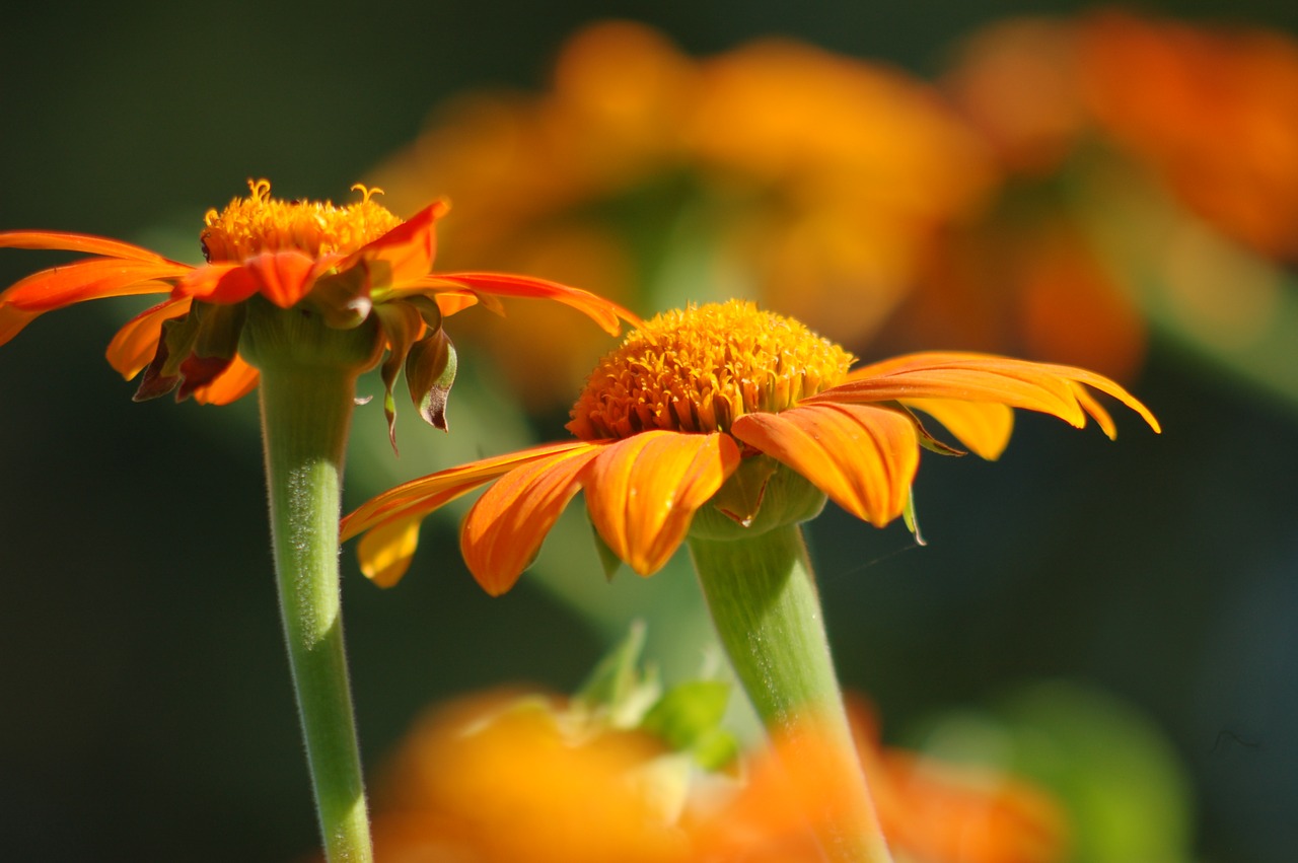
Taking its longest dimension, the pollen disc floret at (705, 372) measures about 1 inch.
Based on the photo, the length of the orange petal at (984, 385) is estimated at 1 inch.
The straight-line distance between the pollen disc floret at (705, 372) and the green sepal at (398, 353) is 1 inch.
